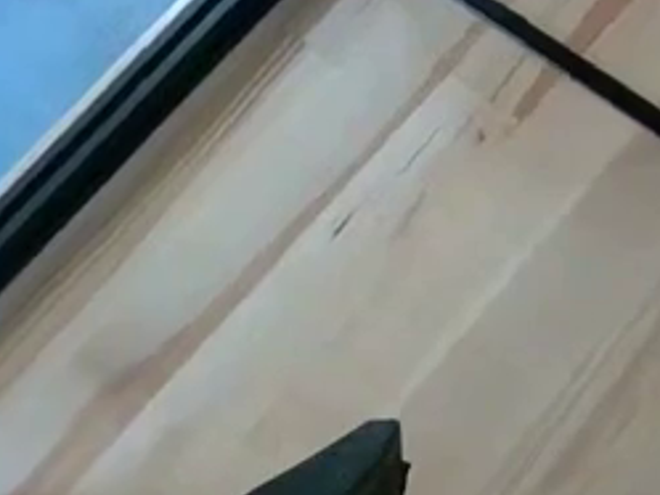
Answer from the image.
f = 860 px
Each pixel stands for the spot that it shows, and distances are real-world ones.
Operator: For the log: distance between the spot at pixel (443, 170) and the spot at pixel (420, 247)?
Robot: about 1.5 inches
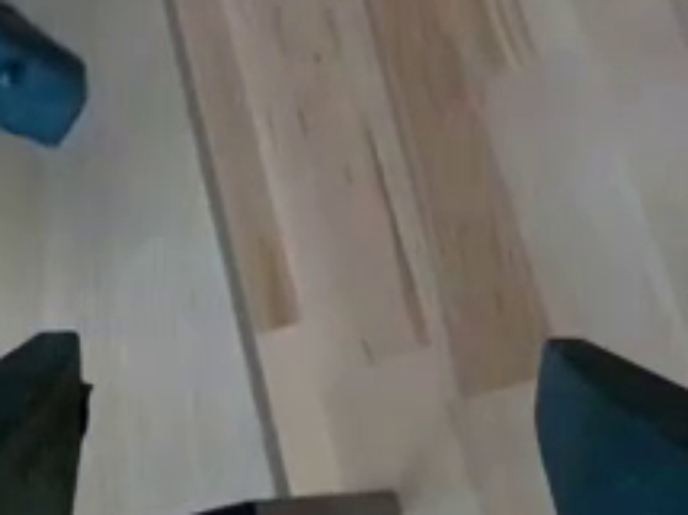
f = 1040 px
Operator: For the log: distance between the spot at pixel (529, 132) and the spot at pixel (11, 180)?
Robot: about 8.1 inches
